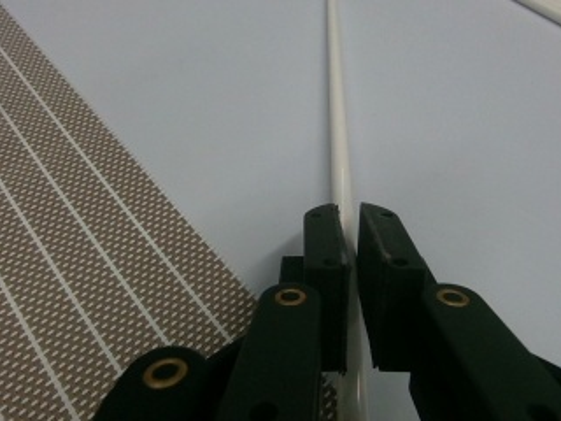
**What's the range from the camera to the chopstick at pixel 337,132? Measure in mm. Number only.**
143

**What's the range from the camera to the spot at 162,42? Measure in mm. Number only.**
176

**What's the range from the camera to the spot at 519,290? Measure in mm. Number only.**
110

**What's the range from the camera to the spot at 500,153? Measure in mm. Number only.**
138

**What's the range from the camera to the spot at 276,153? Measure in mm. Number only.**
140

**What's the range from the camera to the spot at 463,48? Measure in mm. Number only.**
172

